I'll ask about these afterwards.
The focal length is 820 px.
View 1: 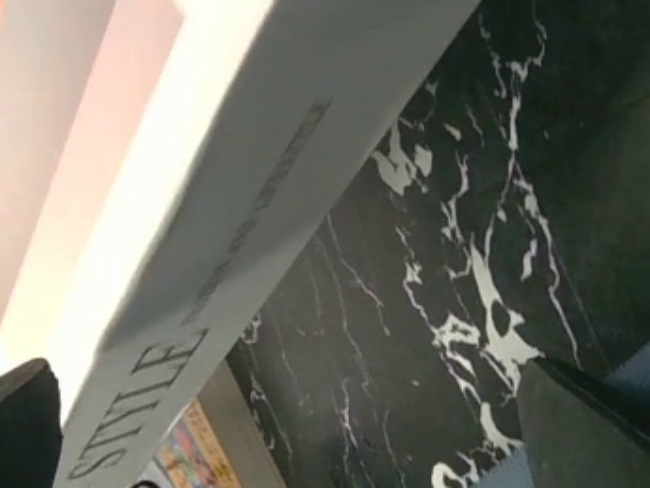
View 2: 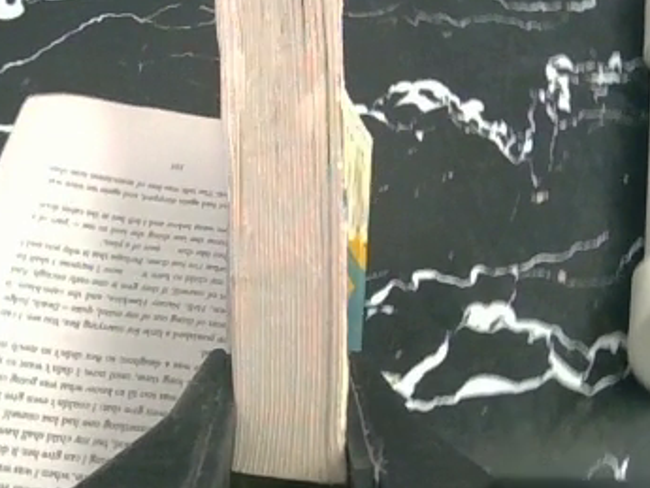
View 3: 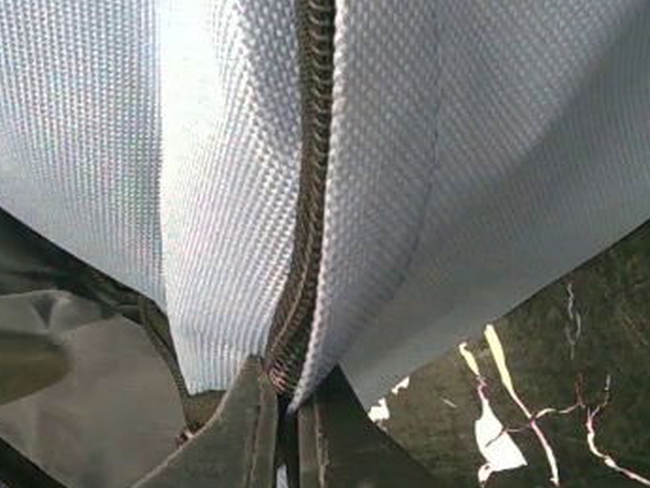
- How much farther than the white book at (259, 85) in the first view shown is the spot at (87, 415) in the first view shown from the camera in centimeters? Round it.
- 6 centimeters
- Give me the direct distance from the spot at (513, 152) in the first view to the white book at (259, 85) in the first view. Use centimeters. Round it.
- 7 centimeters
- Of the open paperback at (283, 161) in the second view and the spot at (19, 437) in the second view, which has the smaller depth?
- The open paperback at (283, 161) in the second view
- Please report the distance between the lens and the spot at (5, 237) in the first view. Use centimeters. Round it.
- 17 centimeters
